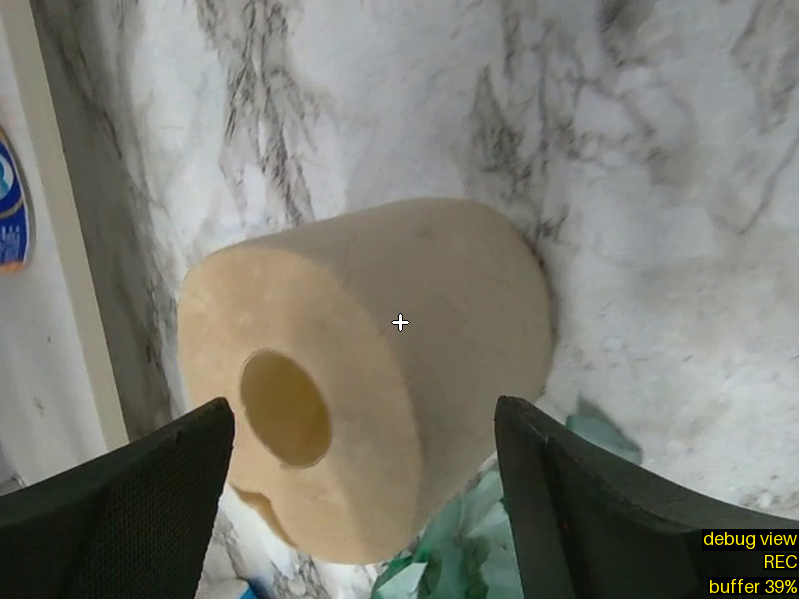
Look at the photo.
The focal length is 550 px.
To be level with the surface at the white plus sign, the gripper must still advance 0.019 metres.
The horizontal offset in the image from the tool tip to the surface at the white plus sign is 0.010 metres to the right.
